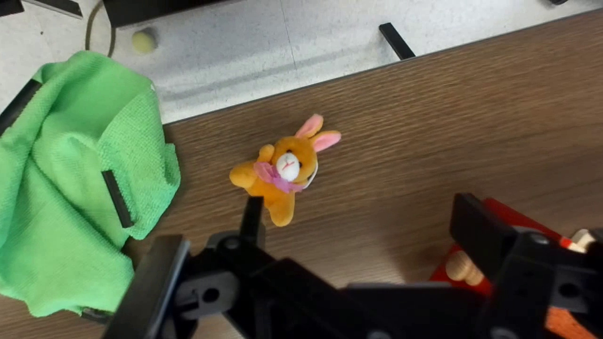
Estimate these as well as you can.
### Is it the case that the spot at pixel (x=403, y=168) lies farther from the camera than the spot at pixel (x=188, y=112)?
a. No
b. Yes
a

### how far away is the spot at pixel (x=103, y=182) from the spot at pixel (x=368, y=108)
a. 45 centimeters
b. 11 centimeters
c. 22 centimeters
c

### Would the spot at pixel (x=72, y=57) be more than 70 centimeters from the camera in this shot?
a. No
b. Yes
a

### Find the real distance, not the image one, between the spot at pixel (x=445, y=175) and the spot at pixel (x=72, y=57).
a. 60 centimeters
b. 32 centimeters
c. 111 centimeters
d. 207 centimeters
b

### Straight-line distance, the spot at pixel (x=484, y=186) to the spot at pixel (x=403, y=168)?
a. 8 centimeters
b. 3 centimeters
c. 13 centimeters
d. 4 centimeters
a

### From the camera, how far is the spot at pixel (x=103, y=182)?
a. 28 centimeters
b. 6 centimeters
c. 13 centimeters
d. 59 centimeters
a

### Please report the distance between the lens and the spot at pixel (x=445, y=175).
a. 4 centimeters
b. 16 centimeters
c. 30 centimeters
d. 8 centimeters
c

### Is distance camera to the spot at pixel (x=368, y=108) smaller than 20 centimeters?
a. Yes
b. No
b

